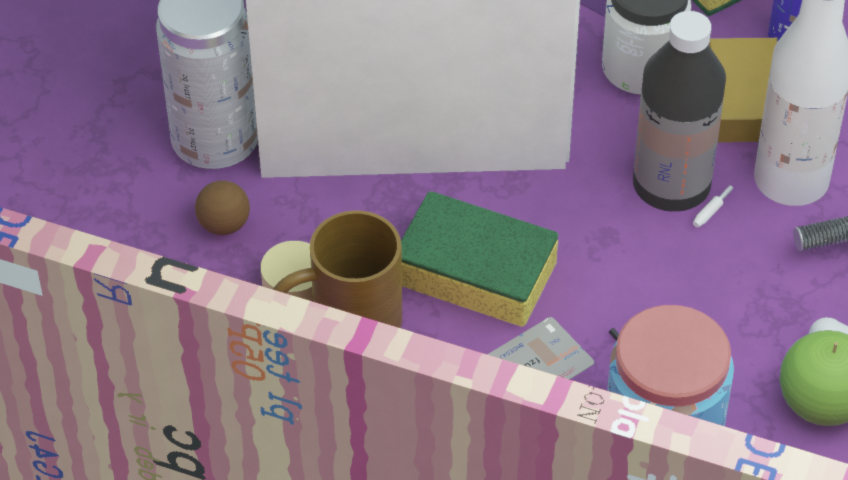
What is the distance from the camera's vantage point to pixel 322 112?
1846 mm

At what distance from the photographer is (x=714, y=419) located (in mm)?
1684

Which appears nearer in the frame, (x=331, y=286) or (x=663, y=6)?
(x=331, y=286)

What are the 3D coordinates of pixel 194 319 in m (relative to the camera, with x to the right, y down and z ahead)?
(-0.106, 0.037, 1.106)

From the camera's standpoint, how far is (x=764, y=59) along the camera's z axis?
6.370 ft

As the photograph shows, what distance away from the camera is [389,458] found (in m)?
1.135

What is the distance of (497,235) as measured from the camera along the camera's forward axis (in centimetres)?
181.9

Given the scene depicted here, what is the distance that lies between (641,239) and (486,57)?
19.3 cm

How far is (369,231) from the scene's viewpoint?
1781 mm

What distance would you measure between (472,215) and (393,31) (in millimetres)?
158

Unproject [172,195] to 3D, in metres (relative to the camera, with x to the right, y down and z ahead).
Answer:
(-0.199, -0.035, 1.893)

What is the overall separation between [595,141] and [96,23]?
0.433 metres

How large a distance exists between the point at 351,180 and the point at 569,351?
0.237 m

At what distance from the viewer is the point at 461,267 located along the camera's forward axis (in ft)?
5.905

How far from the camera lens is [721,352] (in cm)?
167.0

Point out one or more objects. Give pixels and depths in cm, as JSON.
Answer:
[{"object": "plug", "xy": [711, 208], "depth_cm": 187.1}, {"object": "sponge", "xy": [477, 258], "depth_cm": 180.5}]
